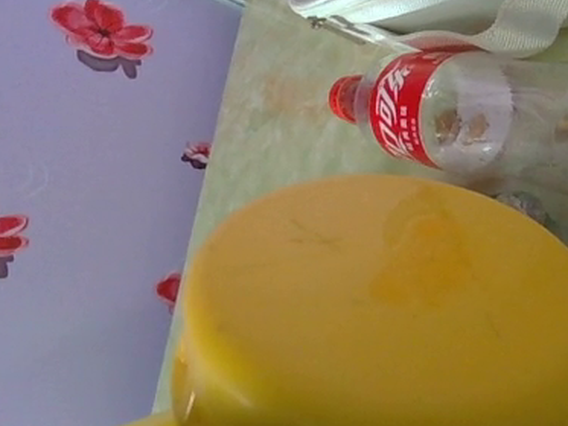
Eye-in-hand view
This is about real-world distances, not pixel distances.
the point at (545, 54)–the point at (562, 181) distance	96 mm.
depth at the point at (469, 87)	272 mm.
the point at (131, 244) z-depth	756 mm.
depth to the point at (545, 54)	293 mm.
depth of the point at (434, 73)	278 mm.
